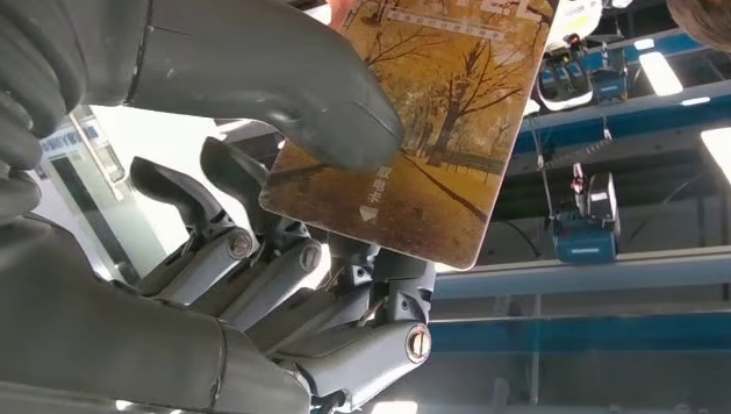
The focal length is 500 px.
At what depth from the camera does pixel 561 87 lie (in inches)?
80.89

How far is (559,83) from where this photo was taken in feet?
6.74

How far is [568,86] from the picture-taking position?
2.05m

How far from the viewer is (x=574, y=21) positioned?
1882mm
